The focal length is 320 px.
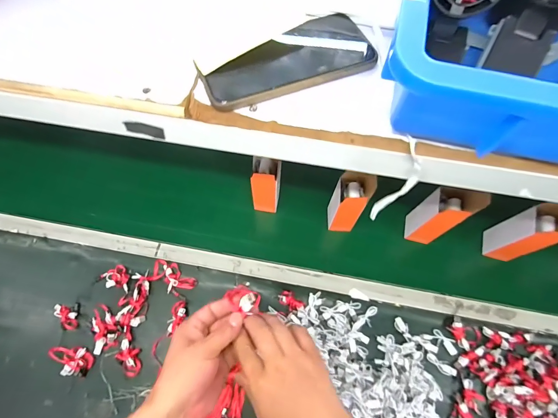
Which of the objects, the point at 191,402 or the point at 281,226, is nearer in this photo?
the point at 191,402

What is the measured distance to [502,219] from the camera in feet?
2.45

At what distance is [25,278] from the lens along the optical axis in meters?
0.77

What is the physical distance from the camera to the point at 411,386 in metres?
0.64

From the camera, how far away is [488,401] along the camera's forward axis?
2.168ft

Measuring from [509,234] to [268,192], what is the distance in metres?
0.54

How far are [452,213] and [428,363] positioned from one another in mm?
324

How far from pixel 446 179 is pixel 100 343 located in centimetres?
75.3

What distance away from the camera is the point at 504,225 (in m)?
0.73

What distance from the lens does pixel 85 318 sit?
73.6 cm

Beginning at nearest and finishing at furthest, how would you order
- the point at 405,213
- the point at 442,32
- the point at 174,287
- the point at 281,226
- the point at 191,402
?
the point at 442,32 → the point at 191,402 → the point at 174,287 → the point at 405,213 → the point at 281,226

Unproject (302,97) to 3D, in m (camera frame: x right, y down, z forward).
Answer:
(0.021, -0.100, 0.286)

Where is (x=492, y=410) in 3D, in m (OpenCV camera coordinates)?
(0.428, 0.403, 0.650)

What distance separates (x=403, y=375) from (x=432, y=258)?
347mm

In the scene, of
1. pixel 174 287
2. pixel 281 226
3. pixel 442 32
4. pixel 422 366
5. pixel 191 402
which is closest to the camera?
pixel 442 32

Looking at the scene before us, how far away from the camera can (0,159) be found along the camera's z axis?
1225 millimetres

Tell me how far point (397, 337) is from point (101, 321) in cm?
66.1

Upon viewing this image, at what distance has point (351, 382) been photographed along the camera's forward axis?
0.64m

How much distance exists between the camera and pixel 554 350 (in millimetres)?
697

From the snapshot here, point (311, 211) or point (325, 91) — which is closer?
point (325, 91)

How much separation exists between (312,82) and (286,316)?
22.14 inches

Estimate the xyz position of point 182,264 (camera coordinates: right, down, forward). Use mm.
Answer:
(-233, 134, 769)

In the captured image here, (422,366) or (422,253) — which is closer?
(422,366)
